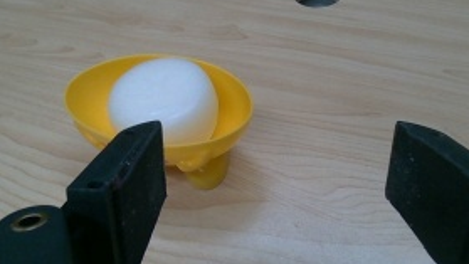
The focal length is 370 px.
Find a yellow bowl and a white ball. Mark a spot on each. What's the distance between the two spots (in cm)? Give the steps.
Yellow bowl: at (200, 158), depth: about 21.0 cm
White ball: at (163, 89), depth: about 21.6 cm
Gap in the image plane: about 4.6 cm
Depth gap = 21.6 - 21.0 = 0.6 cm
Total distance = sqrt(gap in the image plane^2 + depth gap^2) = sqrt(4.6^2 + 0.6^2) = 4.6 cm
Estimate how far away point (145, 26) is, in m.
0.380
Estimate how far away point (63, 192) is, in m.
0.254
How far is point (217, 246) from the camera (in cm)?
21.9
